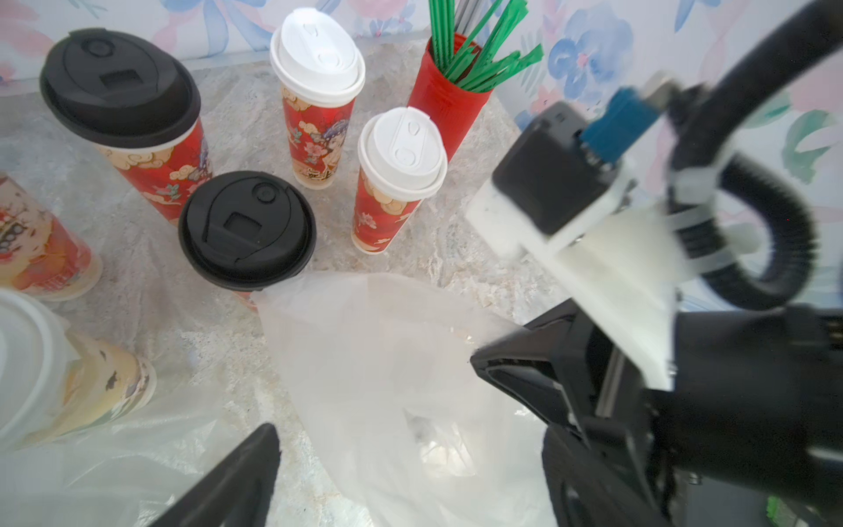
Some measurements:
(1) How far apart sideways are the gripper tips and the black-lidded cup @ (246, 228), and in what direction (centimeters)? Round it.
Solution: My estimate is 12 centimeters to the left.
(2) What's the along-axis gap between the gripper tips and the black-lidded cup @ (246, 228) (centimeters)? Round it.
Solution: Still 13 centimeters.
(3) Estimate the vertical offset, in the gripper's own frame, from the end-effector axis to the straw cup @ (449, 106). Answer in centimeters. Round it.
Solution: You'd move 9 centimeters up.
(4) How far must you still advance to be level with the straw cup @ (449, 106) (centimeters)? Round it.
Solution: The straw cup @ (449, 106): 39 centimeters.
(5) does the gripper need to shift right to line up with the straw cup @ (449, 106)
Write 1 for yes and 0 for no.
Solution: 1
